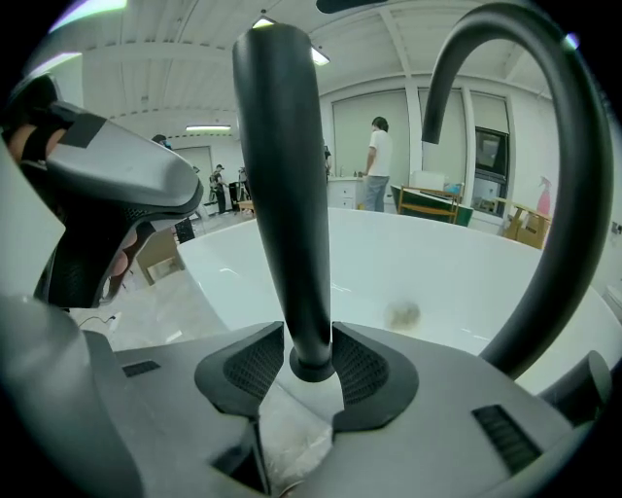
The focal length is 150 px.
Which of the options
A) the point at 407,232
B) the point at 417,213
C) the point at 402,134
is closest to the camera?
the point at 407,232

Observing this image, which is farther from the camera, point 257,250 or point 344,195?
point 344,195

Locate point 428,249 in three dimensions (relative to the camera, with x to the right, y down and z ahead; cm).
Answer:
(48.3, 0.1, 50.9)

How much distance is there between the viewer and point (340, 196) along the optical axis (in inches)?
100.57

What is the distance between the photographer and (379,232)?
24.64 inches

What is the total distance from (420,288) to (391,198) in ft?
8.32

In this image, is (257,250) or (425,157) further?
(425,157)

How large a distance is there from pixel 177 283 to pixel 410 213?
9.036 ft

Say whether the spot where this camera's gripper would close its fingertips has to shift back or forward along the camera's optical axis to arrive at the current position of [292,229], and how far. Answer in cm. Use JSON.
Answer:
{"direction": "back", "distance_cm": 4.6}

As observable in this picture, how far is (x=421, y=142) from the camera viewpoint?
1.78 metres

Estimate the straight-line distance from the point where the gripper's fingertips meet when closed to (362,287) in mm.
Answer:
671

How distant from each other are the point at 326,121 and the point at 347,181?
1.65 m

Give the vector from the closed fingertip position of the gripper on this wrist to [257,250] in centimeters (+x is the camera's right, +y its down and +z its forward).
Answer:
(-21.7, -4.8, 49.0)

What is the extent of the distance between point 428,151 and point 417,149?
8.39 inches

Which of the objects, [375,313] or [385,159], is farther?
[385,159]

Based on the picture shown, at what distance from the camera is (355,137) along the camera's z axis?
247.3 cm

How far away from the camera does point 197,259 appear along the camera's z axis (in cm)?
38.8

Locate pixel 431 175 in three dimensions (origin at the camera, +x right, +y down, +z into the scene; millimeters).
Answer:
(1332, -809, 1237)

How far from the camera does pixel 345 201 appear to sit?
100.01 inches

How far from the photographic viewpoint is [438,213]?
1.32m

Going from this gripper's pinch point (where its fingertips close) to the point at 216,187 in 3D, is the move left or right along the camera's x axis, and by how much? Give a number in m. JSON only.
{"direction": "left", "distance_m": 3.029}

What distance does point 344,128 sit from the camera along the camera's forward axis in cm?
250.4

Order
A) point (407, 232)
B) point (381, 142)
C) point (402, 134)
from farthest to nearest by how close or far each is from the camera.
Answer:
point (402, 134)
point (381, 142)
point (407, 232)

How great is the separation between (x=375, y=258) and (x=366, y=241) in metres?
0.09

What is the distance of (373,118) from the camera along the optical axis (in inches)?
83.22

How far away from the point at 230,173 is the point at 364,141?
14.328 ft

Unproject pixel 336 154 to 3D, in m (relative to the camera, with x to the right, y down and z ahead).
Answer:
(0.569, -2.057, 2.825)
